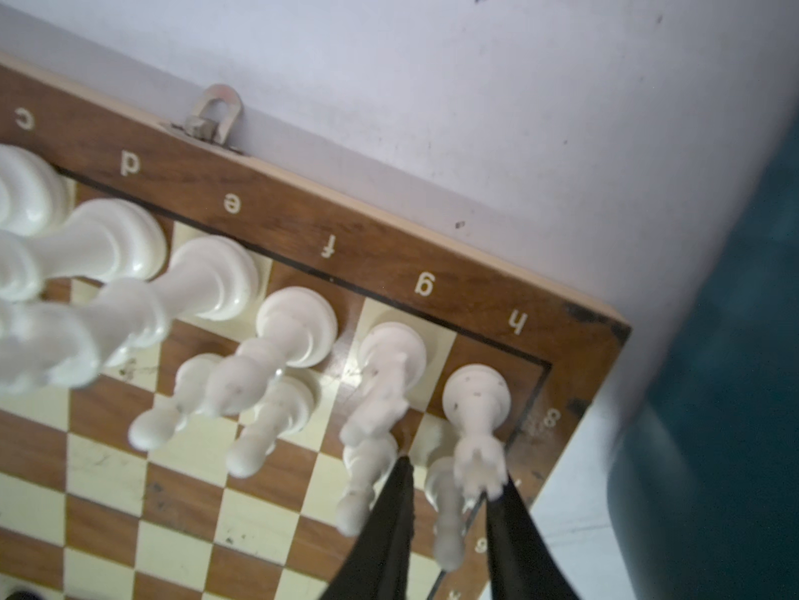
1. how much to move the arm left or right and up or down so it lines up with the board @ [289, 243]
Round it.
4 cm to the left, 6 cm up
2. how far do the fingers have to go forward to get to the board @ [289, 243]
Round it.
roughly 2 cm
3. What's the range from the camera to the white pawn @ [445, 524]? Round it.
roughly 8 cm
